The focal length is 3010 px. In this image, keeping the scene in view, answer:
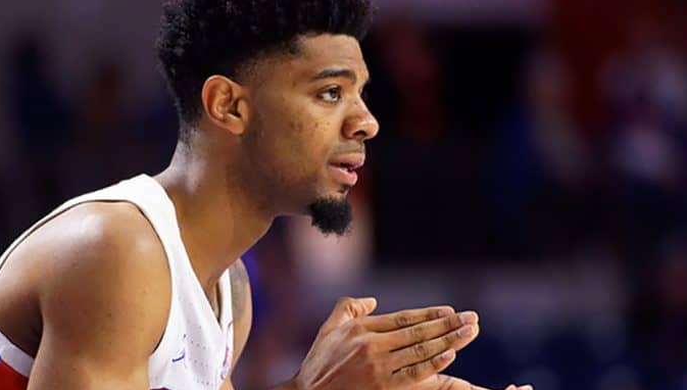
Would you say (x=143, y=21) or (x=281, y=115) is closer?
(x=281, y=115)

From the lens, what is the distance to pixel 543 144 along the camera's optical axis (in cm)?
2264

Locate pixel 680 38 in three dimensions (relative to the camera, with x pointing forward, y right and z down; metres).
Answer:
(27.09, 3.02, -1.41)

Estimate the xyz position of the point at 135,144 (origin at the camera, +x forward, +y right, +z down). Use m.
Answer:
(21.68, -1.50, -0.36)

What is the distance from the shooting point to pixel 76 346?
260 inches

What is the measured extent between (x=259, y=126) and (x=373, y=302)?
528mm

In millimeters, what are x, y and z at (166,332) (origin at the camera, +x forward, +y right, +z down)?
(7034, -412, 321)

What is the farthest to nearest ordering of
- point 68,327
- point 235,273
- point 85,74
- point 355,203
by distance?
point 85,74, point 355,203, point 235,273, point 68,327

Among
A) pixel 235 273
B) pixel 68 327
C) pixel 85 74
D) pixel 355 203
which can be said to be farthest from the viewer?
pixel 85 74

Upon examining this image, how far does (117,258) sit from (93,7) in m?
21.6

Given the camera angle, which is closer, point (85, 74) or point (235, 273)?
point (235, 273)

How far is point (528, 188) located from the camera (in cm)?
2260

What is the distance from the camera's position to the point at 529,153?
22.6 m

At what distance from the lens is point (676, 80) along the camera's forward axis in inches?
954

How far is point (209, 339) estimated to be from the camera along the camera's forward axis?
7566 mm

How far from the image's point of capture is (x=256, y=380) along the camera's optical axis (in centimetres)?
1866

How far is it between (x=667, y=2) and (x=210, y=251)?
69.3 ft

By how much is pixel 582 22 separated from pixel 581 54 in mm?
493

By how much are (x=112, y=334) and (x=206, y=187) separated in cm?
103

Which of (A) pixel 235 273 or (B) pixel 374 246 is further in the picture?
(B) pixel 374 246

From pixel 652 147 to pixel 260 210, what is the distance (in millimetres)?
15564

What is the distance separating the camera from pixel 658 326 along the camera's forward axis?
21.8 metres

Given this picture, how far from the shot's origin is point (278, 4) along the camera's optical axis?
748 centimetres
